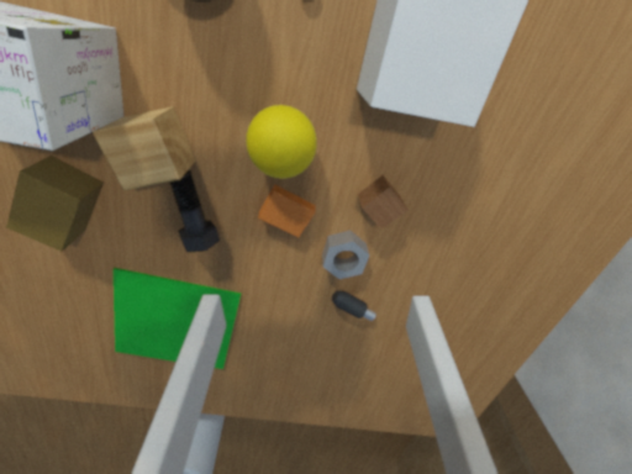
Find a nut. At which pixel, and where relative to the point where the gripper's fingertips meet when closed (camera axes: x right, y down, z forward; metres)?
[347, 263], offset (0.026, -0.003, 0.157)

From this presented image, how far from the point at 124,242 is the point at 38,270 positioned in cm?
8.3

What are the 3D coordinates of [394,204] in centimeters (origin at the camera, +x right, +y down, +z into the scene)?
(5.3, -2.2, 22.5)

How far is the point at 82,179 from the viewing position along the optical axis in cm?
22.5

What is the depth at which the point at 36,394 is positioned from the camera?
36.4cm

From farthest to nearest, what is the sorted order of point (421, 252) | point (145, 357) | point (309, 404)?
point (309, 404) > point (145, 357) > point (421, 252)

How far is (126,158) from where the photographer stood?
7.51 inches

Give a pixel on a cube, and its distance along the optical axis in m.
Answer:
(382, 201), 0.224 m

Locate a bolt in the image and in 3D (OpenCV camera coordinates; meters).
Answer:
(193, 216), at (-0.085, -0.014, 0.230)

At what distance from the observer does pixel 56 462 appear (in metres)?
1.707

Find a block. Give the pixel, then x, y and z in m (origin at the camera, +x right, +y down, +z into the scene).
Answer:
[53,203], at (-0.166, -0.022, 0.211)

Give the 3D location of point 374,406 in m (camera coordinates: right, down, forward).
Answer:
(0.069, 0.201, 0.392)

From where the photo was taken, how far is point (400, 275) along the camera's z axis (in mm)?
288

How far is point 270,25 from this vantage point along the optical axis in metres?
0.189

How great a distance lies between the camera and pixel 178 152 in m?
0.204

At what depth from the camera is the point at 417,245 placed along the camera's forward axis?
271mm

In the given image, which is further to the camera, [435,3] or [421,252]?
[421,252]

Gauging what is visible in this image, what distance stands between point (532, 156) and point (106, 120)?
0.911ft

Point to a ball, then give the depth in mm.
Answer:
(282,141), 182 mm

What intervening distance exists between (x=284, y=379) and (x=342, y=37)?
322mm

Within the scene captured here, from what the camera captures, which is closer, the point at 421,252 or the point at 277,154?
the point at 277,154

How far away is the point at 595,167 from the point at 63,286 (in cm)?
43.1
